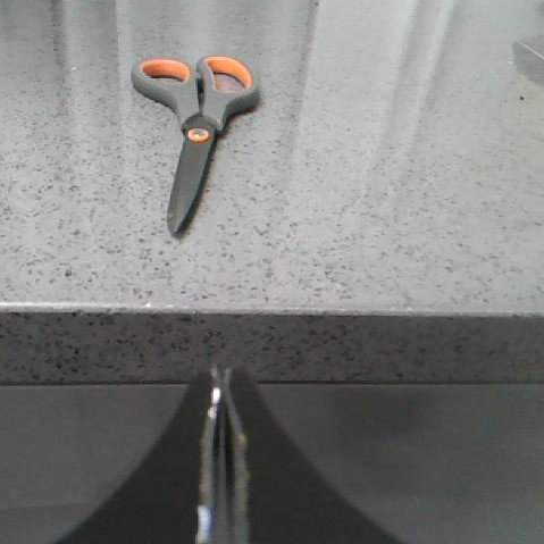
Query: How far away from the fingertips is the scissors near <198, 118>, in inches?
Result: Approximately 8 in.
